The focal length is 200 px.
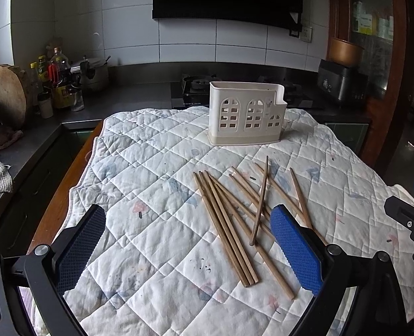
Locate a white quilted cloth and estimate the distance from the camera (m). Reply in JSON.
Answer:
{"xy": [151, 166], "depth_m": 0.418}

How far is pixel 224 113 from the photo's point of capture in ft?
1.48

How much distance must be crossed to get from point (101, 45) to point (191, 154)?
98.9cm

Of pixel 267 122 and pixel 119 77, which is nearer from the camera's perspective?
pixel 267 122

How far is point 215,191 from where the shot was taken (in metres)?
0.36

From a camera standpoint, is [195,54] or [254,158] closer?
[254,158]

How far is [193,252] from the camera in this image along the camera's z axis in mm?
266

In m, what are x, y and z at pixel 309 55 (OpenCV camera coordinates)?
(0.751, -0.763, 1.152)

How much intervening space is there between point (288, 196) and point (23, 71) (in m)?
0.92

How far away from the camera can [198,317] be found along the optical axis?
0.628ft

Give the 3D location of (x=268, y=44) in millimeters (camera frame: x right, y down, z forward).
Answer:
(410, -763, 1081)

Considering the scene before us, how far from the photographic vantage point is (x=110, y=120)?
1.934ft

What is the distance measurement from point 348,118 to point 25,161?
53.93 inches

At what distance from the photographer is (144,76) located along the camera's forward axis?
1058 mm

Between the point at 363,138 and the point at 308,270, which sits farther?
the point at 363,138

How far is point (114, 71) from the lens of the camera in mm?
1000

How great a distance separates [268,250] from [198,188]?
165 millimetres

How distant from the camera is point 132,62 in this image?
1019 mm
